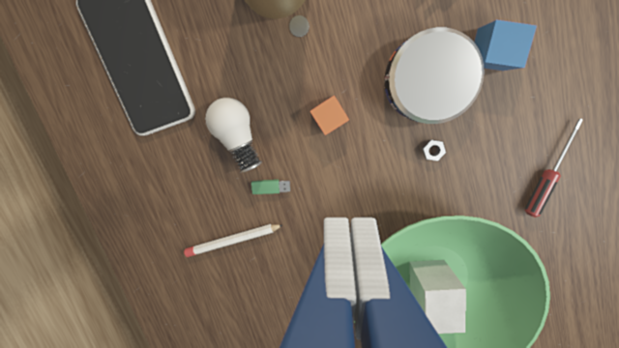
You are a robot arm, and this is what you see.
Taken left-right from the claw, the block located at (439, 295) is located 11 cm to the right.
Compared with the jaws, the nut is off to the right.
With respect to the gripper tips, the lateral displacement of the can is 9 cm to the right.
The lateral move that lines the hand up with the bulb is 9 cm to the left.
